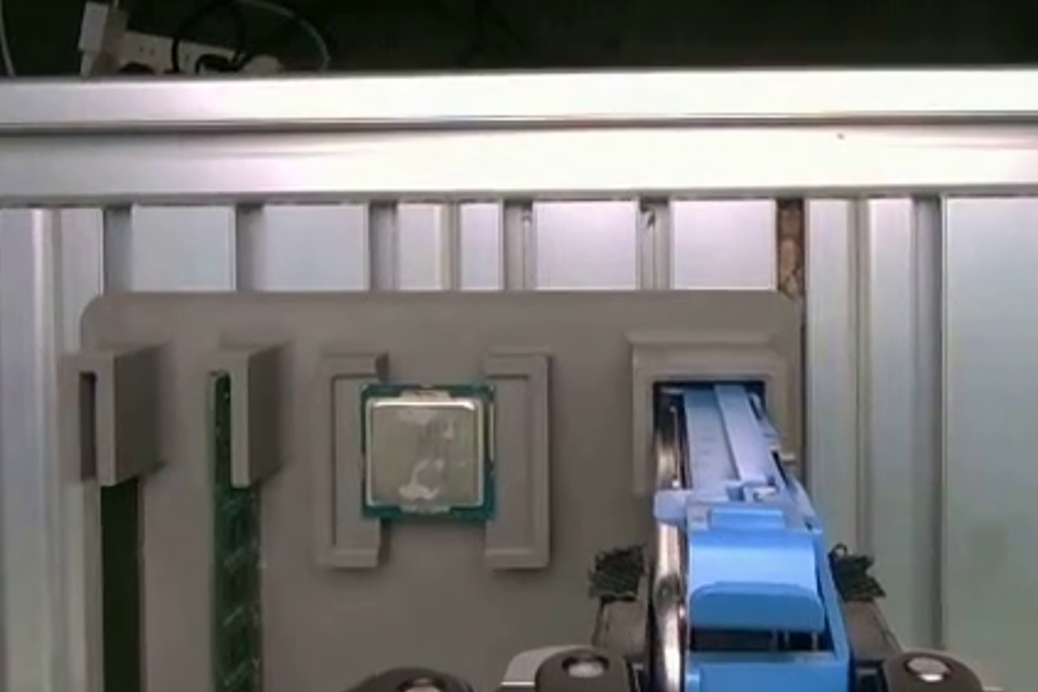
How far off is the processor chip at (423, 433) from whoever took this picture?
Roughly 26.3 cm.

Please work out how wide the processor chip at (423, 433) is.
3.4 cm, roughly.

